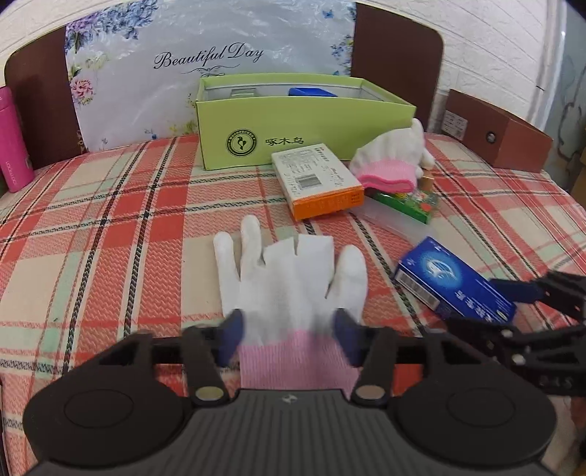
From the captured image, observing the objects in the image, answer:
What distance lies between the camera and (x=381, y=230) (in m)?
0.248

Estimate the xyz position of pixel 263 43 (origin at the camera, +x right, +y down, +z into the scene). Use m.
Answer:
(-0.039, -0.316, 0.333)

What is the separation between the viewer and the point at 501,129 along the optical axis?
354 mm

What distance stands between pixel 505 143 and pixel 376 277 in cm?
43.9

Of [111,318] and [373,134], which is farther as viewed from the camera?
[373,134]

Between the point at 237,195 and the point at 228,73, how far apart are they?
239mm

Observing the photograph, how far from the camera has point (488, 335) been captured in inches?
4.87

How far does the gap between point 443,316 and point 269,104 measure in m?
0.261

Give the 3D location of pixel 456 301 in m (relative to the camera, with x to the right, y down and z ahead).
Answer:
(0.122, 0.039, 0.169)

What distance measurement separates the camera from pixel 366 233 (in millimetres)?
242

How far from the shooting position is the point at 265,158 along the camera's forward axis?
1.020 feet

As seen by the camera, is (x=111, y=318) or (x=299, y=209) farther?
(x=299, y=209)

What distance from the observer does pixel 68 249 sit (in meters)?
0.201

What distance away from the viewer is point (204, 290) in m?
0.188

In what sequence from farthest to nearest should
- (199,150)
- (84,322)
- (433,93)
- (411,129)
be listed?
(433,93) > (199,150) > (411,129) > (84,322)

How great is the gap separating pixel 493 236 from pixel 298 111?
0.274m

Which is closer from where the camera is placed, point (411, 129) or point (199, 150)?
point (411, 129)

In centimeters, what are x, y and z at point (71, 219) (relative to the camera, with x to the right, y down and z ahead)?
(-23.9, -3.1, 22.9)

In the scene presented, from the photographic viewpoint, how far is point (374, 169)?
0.271 meters

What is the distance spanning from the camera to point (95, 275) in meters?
0.185

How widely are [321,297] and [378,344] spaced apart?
88 millimetres

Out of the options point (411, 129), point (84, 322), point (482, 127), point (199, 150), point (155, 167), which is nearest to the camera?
point (84, 322)
